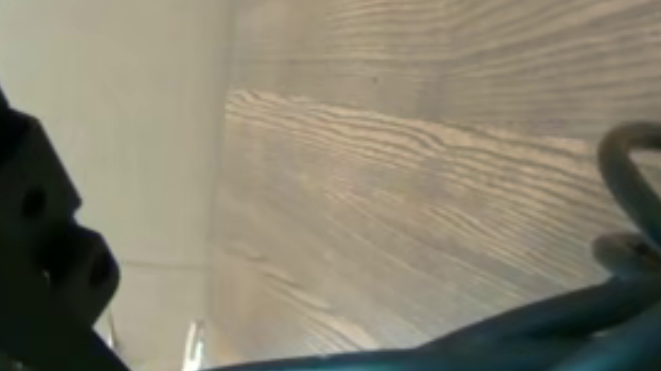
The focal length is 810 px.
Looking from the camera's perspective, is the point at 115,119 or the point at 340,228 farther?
the point at 115,119

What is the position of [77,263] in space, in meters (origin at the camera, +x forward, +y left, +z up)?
(0.164, 0.052, -0.016)

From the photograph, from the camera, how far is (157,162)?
0.958 metres

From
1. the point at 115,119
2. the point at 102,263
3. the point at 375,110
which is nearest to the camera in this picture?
the point at 102,263

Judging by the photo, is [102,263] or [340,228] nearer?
[102,263]

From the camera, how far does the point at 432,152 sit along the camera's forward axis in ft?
1.728

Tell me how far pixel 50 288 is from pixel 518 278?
354 millimetres

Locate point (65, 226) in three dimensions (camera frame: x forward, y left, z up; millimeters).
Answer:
(168, 55, -8)

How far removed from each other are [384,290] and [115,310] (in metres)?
0.497

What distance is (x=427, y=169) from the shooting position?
532mm

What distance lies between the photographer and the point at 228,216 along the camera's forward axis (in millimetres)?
930

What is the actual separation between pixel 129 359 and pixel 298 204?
0.381 m

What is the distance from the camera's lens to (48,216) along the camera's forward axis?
163 mm

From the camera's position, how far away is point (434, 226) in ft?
1.701

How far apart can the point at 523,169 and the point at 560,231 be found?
0.045 meters

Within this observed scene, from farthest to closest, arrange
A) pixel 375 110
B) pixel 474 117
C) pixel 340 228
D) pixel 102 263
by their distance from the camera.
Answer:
pixel 340 228
pixel 375 110
pixel 474 117
pixel 102 263

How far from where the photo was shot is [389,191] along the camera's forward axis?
57.9 centimetres

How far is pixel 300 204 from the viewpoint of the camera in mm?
735

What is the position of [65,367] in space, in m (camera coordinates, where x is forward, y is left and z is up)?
(0.108, 0.036, -0.024)

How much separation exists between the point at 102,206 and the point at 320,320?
1.240ft

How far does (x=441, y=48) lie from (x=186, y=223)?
540mm

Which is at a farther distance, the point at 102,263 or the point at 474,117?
the point at 474,117

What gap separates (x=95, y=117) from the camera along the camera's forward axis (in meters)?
0.921
